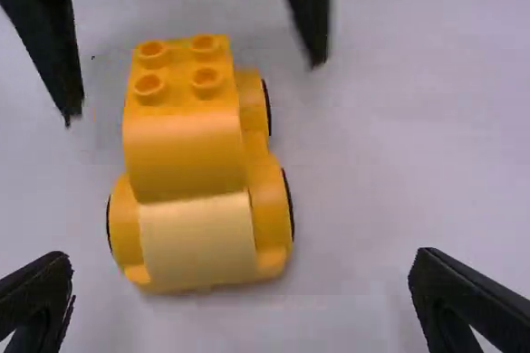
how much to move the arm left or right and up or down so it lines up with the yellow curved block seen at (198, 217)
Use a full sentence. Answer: The in-plane displacement between the gripper axis and the yellow curved block seen at (198, 217) amounts to 1.3 cm to the left and 0.9 cm up.
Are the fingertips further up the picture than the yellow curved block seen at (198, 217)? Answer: No.
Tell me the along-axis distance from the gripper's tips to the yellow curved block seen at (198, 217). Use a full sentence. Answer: The approach depth from the fingertips to the yellow curved block seen at (198, 217) is about 1.1 cm.
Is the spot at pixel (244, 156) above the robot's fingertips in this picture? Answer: Yes.
